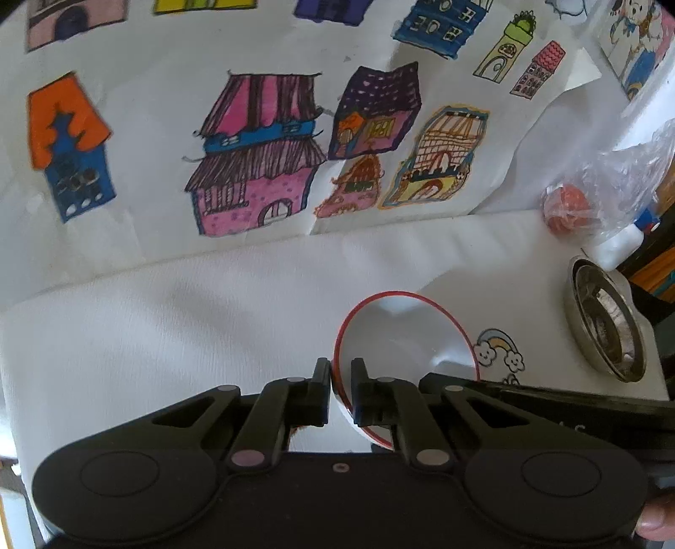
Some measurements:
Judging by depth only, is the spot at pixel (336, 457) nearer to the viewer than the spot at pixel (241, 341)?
yes
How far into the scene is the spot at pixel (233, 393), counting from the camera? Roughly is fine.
It's roughly 0.09 m from the lens.
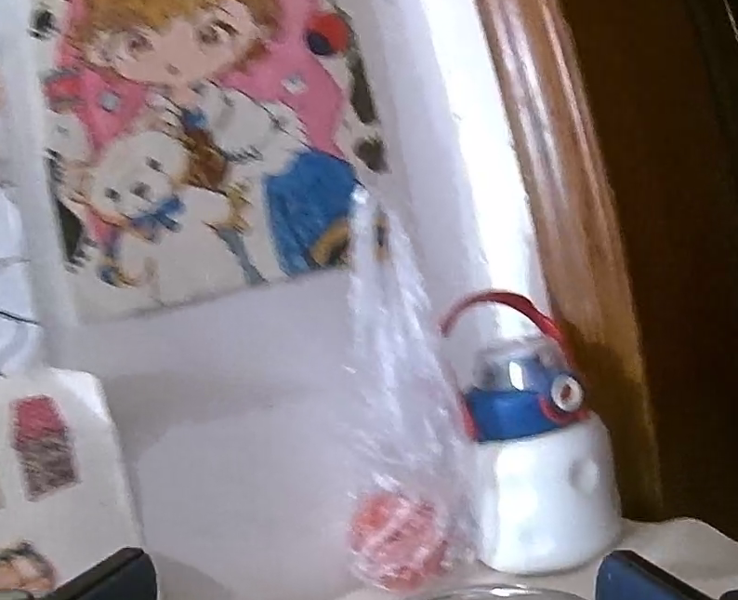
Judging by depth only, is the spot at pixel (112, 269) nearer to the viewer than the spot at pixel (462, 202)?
yes
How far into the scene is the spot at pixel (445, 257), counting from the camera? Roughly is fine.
It's roughly 0.58 m from the lens.
